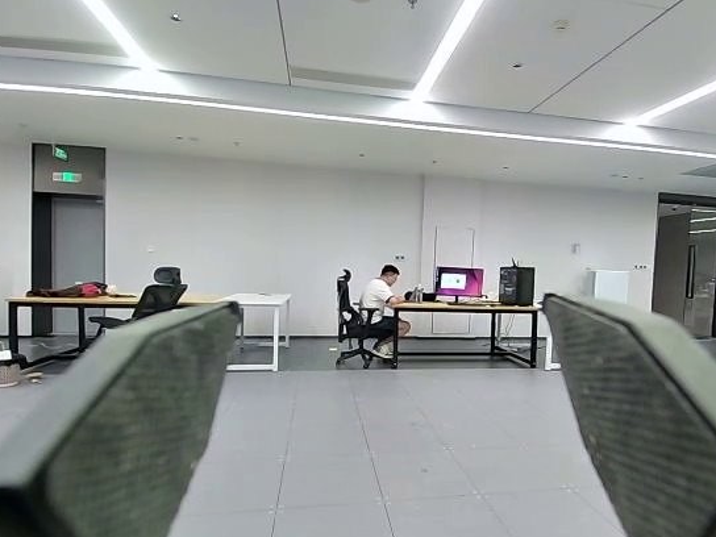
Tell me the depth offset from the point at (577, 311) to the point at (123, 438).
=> -22mm.
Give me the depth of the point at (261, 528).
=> 1460mm.
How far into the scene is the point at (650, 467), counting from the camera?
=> 60mm.
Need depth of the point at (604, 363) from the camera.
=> 71mm.
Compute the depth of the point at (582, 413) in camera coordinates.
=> 79mm.
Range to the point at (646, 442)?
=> 61mm.
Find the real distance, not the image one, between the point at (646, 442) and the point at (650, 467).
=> 4mm.
